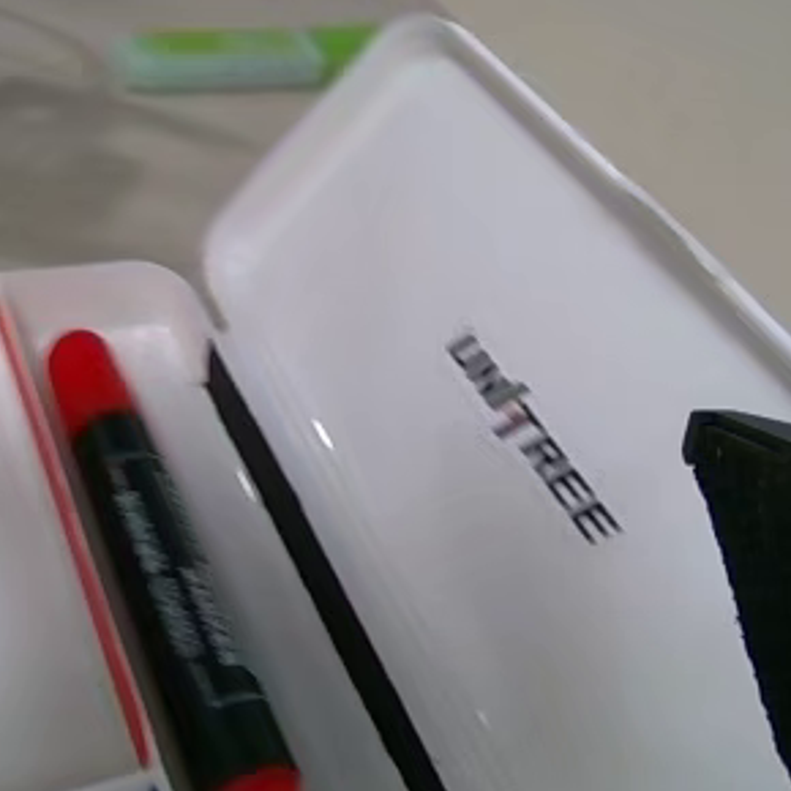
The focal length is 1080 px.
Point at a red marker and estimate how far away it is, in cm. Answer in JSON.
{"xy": [241, 765], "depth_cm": 18.6}
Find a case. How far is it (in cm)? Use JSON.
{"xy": [448, 355], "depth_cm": 22.2}
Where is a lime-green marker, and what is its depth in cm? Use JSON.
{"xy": [241, 55], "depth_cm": 40.6}
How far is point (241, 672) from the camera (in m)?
0.201
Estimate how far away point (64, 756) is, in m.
0.194
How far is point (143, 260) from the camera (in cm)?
30.5
